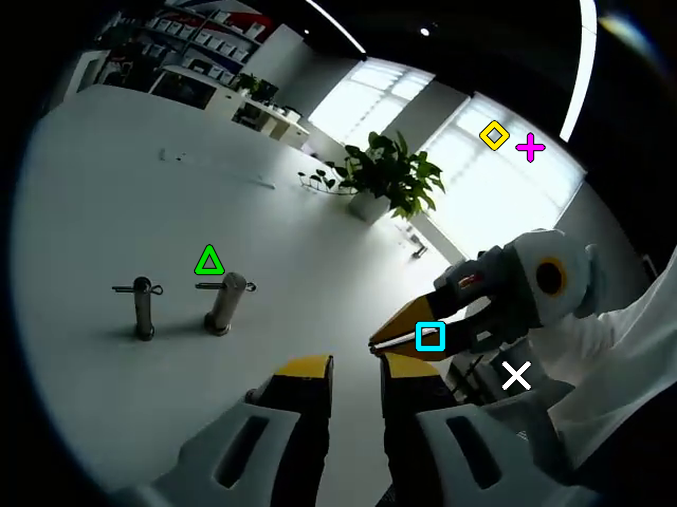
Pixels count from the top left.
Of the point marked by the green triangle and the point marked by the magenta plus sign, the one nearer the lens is the point marked by the green triangle.
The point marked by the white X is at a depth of 132.0 centimeters.
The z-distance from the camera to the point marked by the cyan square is 14.1 centimeters.
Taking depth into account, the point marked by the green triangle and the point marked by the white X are 215.3 centimeters apart.
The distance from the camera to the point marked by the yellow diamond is 197.2 centimeters.
